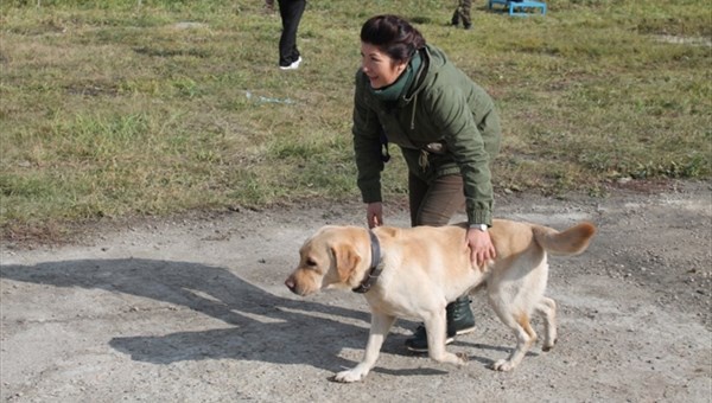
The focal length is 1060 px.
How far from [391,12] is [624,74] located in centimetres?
710

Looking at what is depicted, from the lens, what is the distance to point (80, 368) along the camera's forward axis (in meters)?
4.77

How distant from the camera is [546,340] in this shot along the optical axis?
5.05 m

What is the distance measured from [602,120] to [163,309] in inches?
233

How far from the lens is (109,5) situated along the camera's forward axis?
56.7 ft

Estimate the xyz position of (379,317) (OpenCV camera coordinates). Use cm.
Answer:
(10, 50, 460)

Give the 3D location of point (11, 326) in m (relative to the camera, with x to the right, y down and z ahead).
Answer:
(-1.70, 0.62, 5.21)

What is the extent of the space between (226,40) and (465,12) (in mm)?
4820

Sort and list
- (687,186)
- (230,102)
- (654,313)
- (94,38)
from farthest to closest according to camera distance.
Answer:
(94,38), (230,102), (687,186), (654,313)

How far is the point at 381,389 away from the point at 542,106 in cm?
662

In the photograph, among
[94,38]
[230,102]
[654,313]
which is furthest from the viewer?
[94,38]

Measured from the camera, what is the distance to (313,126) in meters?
9.57

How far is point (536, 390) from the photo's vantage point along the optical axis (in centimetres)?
470

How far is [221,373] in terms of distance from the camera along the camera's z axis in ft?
15.5

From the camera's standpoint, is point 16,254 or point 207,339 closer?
point 207,339

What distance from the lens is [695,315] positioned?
5656mm

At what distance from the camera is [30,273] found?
5945 millimetres

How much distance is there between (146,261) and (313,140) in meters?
2.92

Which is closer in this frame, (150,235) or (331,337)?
(331,337)

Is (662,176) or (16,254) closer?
(16,254)

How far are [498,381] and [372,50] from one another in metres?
1.61

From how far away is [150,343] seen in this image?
5074 millimetres

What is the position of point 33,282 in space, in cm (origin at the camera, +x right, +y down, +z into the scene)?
(-177, 45, 581)
